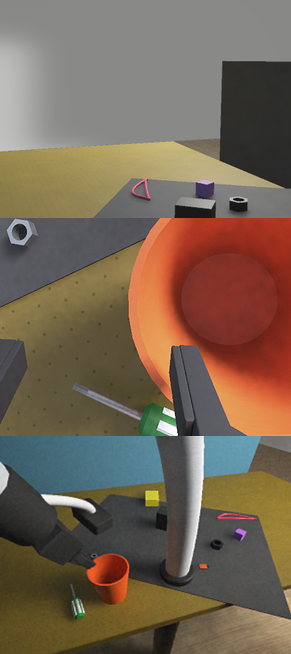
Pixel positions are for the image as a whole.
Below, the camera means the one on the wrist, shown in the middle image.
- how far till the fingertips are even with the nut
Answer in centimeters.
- ~12.5 centimetres
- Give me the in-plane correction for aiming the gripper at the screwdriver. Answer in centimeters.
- 2.0 centimetres to the right, 8.3 centimetres down
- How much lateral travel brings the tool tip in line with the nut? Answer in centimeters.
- 6.8 centimetres to the left
